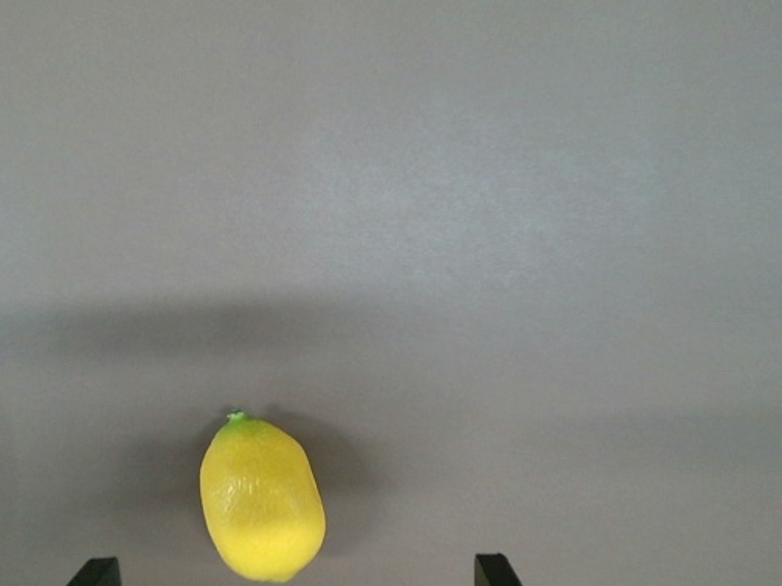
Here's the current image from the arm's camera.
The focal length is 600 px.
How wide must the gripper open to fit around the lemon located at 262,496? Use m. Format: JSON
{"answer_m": 0.060}
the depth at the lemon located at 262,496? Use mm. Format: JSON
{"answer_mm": 297}
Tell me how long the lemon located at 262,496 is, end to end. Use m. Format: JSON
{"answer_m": 0.093}
